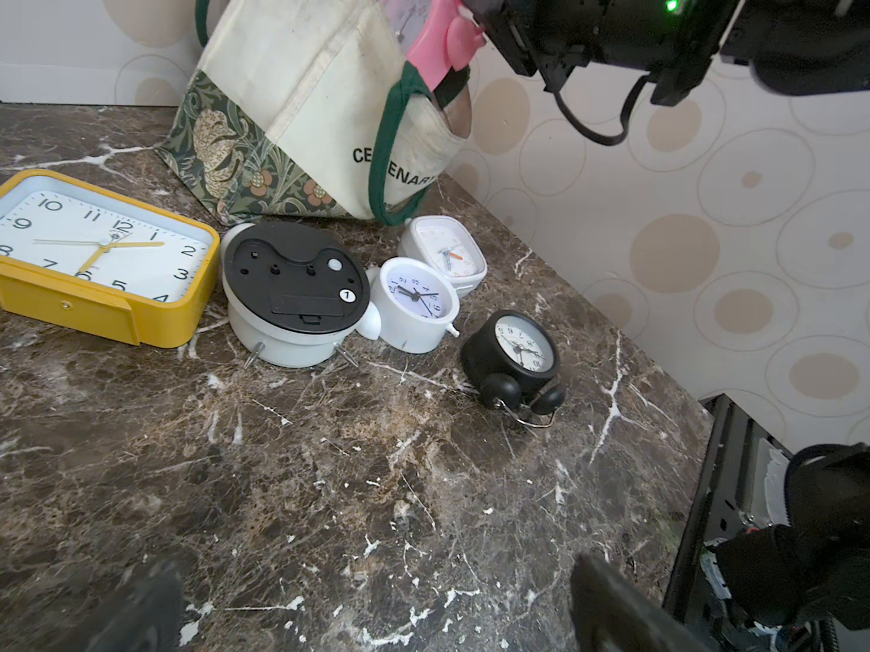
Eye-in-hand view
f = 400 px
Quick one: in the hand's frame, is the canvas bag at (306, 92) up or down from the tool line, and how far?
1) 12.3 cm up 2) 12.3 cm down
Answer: 1
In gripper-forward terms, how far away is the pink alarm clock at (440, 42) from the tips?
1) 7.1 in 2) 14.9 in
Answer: 2
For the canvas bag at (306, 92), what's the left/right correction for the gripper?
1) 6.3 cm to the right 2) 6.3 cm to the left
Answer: 2
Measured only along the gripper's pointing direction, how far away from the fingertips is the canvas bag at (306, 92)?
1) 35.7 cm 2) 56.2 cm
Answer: 1
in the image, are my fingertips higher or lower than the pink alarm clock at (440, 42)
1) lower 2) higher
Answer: 1
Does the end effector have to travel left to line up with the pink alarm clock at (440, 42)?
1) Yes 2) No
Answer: 2
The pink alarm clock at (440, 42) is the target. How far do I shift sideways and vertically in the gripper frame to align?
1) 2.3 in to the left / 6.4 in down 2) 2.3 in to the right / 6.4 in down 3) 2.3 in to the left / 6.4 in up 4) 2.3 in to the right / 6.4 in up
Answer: 4
